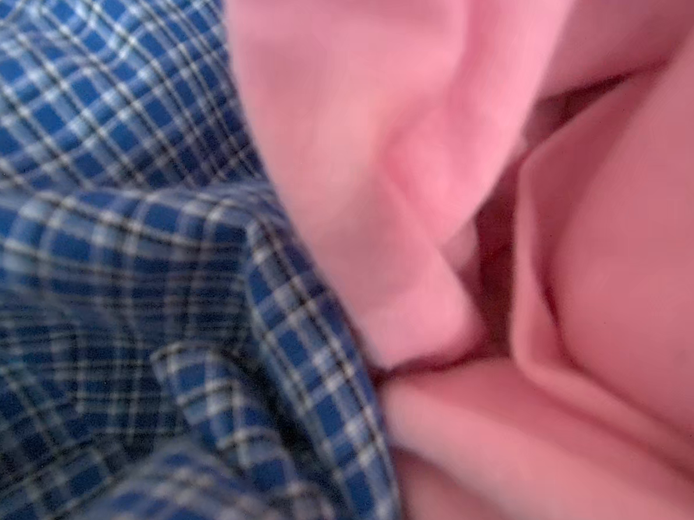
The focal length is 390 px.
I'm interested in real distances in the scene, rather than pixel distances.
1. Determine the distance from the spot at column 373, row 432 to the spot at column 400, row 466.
0.010 meters
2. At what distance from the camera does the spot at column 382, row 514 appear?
0.070 meters
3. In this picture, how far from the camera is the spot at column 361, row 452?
0.073 meters
